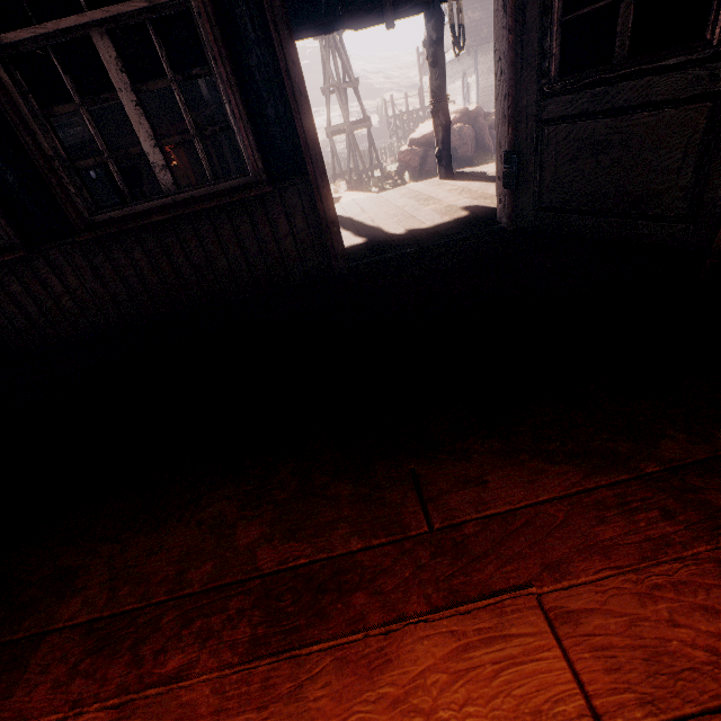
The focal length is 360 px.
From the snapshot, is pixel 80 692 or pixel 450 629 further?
pixel 80 692

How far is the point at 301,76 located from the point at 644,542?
319 cm

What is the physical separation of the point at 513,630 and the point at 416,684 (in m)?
0.25

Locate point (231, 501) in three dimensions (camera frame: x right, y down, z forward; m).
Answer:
(-0.49, 0.53, 1.36)

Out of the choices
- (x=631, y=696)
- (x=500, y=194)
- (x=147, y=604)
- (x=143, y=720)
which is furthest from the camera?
(x=500, y=194)

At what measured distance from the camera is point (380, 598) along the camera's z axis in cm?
97

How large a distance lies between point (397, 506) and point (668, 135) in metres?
2.54

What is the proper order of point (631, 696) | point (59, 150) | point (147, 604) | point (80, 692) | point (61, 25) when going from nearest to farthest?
1. point (631, 696)
2. point (80, 692)
3. point (147, 604)
4. point (61, 25)
5. point (59, 150)

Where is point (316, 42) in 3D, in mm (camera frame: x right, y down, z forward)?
(-9759, -69797, 79062)

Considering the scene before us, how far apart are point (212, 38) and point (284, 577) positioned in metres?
3.17

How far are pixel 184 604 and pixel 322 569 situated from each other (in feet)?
1.40

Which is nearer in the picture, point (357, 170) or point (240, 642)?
point (240, 642)

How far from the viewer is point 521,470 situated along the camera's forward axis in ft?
3.94

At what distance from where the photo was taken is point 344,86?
14117 mm

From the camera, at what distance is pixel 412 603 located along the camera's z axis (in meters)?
0.94

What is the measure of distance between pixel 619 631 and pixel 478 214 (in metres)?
3.85

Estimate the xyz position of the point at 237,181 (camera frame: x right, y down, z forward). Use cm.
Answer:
(-98, -142, 286)

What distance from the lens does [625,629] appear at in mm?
808

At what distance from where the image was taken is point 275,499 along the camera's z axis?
1.32 meters

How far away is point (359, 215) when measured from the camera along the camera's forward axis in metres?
5.33

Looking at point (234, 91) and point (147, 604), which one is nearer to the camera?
point (147, 604)

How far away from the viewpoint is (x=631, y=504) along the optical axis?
1.03 metres

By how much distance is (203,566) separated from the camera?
1163 mm
